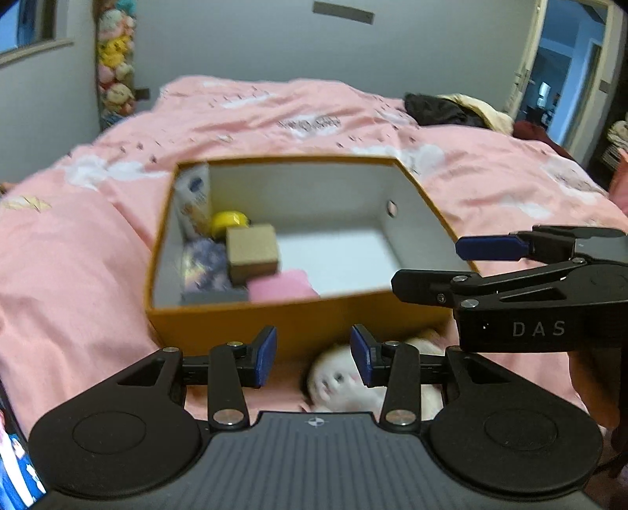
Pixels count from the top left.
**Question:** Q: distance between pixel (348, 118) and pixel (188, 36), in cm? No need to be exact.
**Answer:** Around 151 cm

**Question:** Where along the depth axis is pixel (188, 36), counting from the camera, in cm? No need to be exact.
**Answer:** Around 133 cm

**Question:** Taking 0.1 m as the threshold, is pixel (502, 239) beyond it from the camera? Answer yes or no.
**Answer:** Yes

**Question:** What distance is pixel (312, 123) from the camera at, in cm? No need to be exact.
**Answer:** Around 71 cm

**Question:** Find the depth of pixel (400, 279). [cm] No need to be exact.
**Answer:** Around 16 cm

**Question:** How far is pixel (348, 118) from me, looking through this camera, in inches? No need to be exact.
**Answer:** Around 29 in

